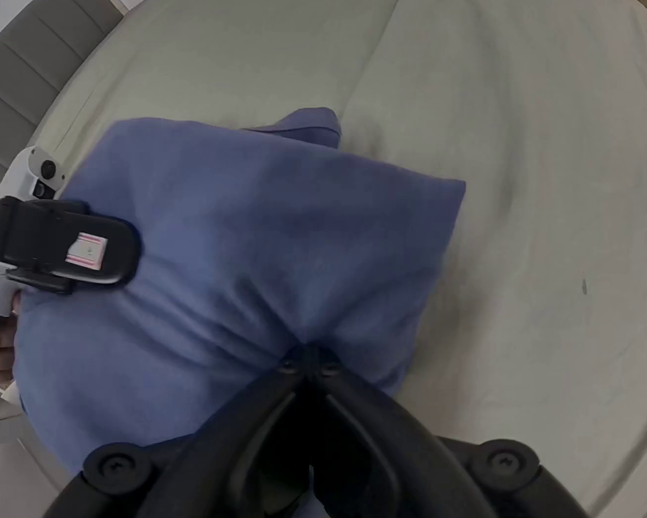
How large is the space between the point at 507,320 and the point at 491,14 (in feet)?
0.707

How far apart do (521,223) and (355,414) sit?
95 millimetres

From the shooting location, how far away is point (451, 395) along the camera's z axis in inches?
3.51

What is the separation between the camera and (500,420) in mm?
81

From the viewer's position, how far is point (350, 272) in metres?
0.109

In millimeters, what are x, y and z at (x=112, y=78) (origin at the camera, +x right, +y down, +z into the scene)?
(-328, -273, 289)

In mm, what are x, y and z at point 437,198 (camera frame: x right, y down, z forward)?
(47, -24, 107)

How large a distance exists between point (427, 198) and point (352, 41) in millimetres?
133

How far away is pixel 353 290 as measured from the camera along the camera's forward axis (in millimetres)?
108

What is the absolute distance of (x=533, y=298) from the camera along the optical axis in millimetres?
89

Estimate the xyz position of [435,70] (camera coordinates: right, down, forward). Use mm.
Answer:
(66, -105, 128)

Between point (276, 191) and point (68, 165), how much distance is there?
0.330 metres

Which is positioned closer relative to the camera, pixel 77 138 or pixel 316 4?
pixel 316 4

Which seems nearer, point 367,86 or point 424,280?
point 424,280

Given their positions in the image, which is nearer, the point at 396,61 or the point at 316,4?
the point at 396,61

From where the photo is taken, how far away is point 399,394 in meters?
0.095

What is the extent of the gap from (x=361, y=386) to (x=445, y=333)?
3.8cm

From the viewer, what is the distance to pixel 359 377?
0.282 ft

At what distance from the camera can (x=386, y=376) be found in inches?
3.91

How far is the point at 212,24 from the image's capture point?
228 millimetres

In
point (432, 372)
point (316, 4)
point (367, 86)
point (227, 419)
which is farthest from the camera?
point (316, 4)

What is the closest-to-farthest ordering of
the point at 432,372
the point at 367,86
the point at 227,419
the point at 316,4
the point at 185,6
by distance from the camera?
1. the point at 227,419
2. the point at 432,372
3. the point at 367,86
4. the point at 316,4
5. the point at 185,6

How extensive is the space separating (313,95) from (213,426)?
164 mm
